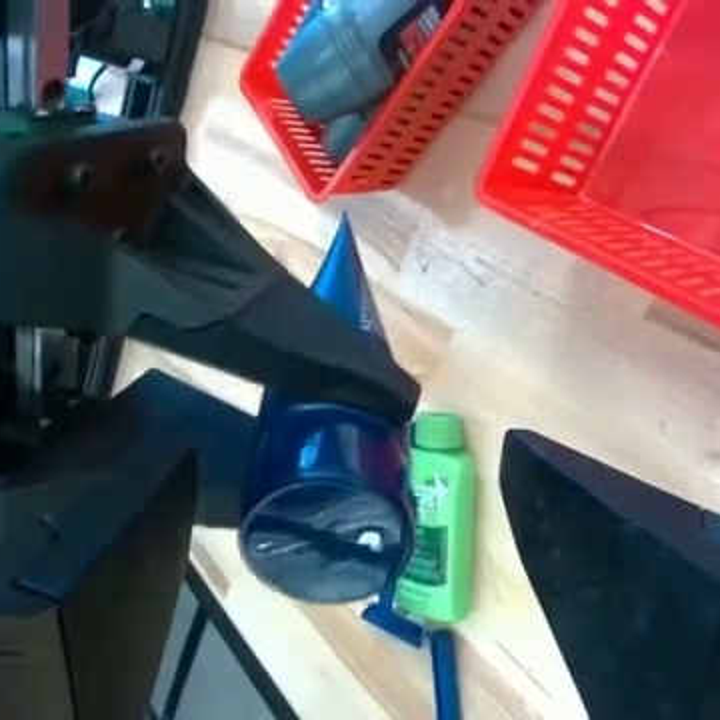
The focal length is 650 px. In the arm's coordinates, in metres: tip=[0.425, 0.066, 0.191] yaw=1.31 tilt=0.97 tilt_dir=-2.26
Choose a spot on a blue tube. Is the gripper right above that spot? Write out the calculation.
Blue tube: at (329, 519)
Spot straight below the gripper: (362, 467)
Error right in the image ≈ 0.000 m
Error up in the image ≈ -0.008 m
Image right, in the arm's axes = (cos(yaw), sin(yaw)) = (cos(1.31), sin(1.31)) = (0.258, 0.966)
Image up, in the arm's axes = (-sin(yaw), cos(yaw)) = (-0.966, 0.258)
Move = error right * image right + error up * image up = 0.000 * (0.258, 0.966) + (-0.008) * (-0.966, 0.258) = (0.008, -0.002) m
Target = tip + move = (0.425, 0.066) + (0.008, -0.002) = (0.433, 0.064) m
Distance to move = sqrt(0.008^2 + (-0.002)^2) = 0.008 m
Lined up (within 0.02 m)? 0.008 < 0.02, so yes
